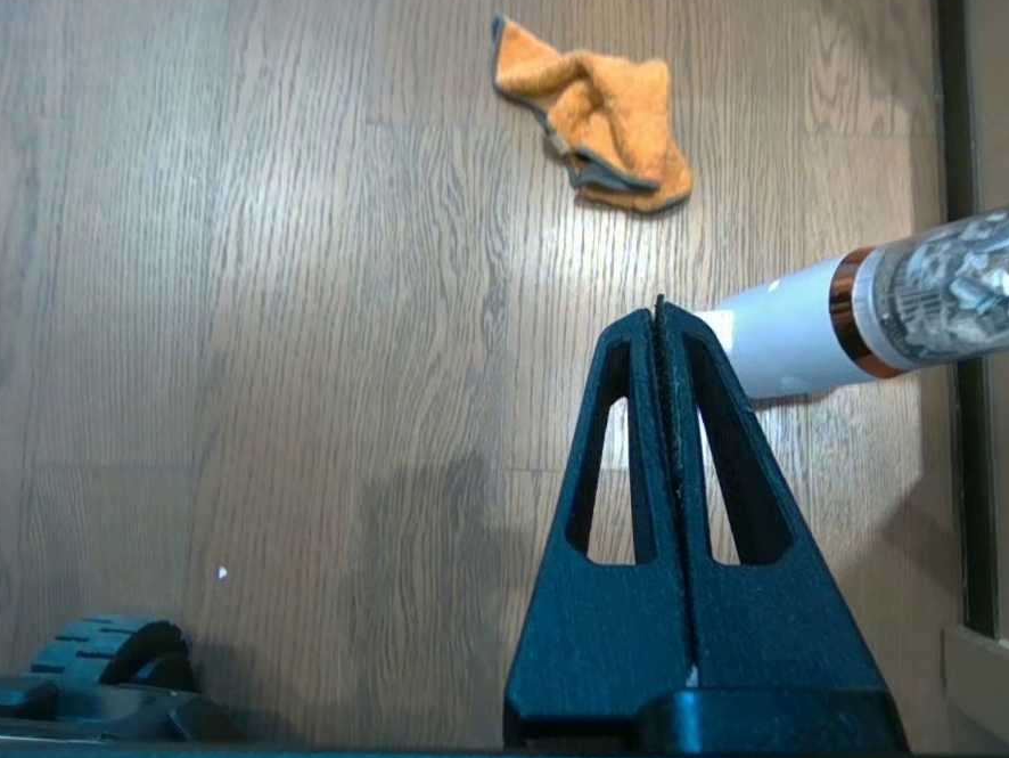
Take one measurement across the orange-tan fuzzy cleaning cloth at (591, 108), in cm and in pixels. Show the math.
Physical size ≈ 10.5 cm
Edges: (571, 182), (606, 56)
Apparent size = √((606 − 571)² + (182 − 56)²) = 131 px
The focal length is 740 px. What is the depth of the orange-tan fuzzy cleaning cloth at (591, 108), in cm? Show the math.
Depth = focal length × physical size / apparent size = 740 × 10.5 / 131 = 59.3 cm
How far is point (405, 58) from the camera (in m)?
0.64
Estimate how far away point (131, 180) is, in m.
0.62
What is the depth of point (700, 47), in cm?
64.9
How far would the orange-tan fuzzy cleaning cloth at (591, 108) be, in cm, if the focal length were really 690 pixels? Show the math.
Depth = focal length × physical size / apparent size = 690 × 10.5 / 131 = 55.3 cm
